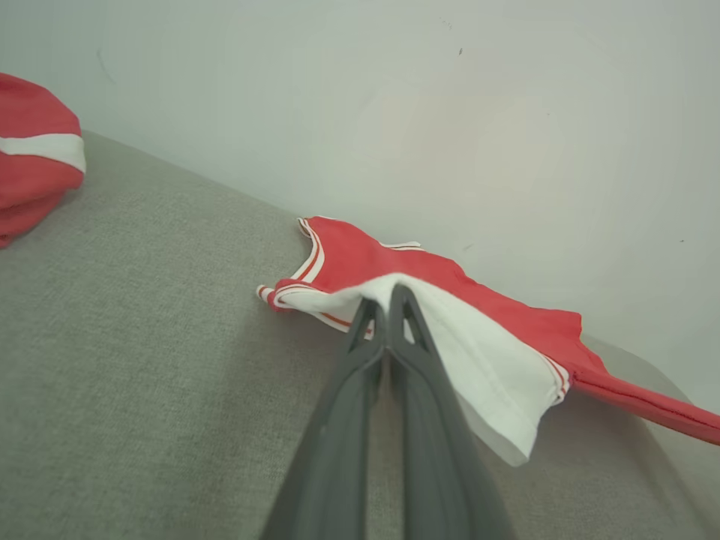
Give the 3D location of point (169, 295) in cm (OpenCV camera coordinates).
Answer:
(-11.4, 1.5, 22.5)

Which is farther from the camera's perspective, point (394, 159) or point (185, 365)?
point (394, 159)

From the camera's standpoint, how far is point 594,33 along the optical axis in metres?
0.468

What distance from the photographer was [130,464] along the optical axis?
0.501 ft

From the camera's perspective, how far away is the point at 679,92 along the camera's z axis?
20.29 inches

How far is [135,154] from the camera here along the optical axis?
0.356 m

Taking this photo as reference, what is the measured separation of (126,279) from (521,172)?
0.544 metres

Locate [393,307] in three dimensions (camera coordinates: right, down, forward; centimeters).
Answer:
(0.8, 0.9, 9.2)

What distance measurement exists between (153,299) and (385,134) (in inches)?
15.57

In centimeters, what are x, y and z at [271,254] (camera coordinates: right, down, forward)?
(-7.3, -1.3, 30.8)

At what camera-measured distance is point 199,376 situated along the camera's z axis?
7.63 inches

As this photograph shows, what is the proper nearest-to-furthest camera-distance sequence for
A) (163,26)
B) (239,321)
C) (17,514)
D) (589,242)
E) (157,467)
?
1. (17,514)
2. (157,467)
3. (239,321)
4. (163,26)
5. (589,242)

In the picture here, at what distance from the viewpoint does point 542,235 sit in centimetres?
62.8

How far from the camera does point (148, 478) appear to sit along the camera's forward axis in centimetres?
15.2

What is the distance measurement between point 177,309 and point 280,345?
2.50 inches

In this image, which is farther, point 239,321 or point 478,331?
point 239,321

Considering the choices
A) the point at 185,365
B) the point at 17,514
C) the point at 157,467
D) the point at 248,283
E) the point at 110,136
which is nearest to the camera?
the point at 17,514

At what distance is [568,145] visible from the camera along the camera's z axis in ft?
1.795

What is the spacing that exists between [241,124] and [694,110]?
0.692 m

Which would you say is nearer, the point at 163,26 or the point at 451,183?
the point at 163,26

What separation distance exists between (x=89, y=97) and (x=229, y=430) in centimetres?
48.7

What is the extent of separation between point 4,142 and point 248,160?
0.311 meters

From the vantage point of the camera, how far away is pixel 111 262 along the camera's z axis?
0.225 m
